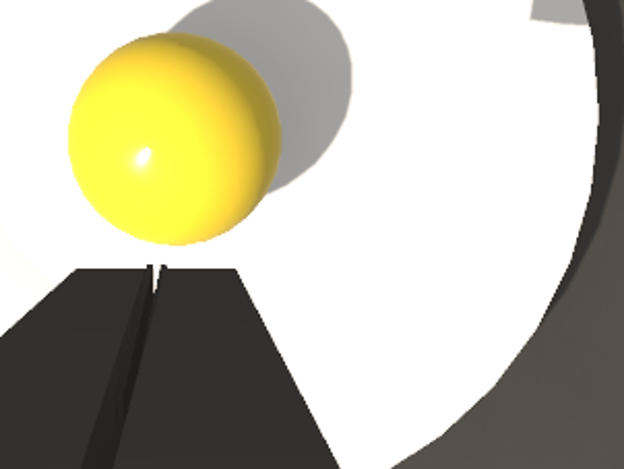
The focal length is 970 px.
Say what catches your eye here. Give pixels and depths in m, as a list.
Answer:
- ball [174,139]: 0.171 m

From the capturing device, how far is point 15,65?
213 mm

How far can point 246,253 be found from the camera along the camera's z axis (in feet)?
0.711

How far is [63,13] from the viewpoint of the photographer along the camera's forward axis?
0.211 metres

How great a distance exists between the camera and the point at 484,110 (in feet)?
0.666

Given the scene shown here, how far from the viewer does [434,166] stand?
0.209 meters

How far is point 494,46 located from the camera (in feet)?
0.657

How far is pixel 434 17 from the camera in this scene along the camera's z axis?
203 millimetres

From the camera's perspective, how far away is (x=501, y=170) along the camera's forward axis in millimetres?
203
